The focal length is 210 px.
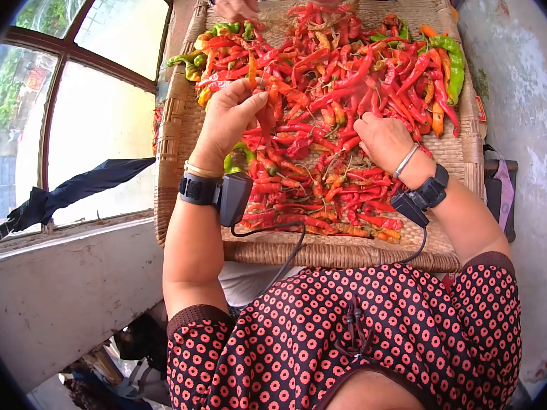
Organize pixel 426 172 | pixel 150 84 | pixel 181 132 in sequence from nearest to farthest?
pixel 426 172 → pixel 181 132 → pixel 150 84

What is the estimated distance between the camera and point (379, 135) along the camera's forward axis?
256 millimetres

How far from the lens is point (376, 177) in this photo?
34.2cm

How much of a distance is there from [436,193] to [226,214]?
10.97 inches

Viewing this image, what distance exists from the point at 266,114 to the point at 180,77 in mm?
241

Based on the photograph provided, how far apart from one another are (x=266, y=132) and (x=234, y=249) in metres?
0.182

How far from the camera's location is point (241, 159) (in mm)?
406

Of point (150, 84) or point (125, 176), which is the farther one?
point (150, 84)

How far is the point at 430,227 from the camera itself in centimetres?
31.5

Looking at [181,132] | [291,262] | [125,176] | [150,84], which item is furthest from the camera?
[150,84]

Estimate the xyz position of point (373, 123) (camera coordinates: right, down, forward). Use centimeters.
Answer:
(14.4, -11.6, 26.3)

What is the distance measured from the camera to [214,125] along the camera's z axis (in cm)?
23.1

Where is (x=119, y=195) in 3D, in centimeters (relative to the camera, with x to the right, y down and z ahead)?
(-60.9, -3.3, 67.0)

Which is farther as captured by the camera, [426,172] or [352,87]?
[352,87]

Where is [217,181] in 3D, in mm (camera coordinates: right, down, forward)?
(-71, -29, 259)

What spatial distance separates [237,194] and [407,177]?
226 mm

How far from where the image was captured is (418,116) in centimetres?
28.0

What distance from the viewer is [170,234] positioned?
25.5 centimetres

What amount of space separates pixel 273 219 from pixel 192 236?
17.2cm

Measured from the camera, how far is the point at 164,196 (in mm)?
327

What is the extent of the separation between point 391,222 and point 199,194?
34.2cm

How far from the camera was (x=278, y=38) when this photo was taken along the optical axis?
0.368 meters

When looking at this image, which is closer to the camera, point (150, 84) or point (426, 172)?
point (426, 172)
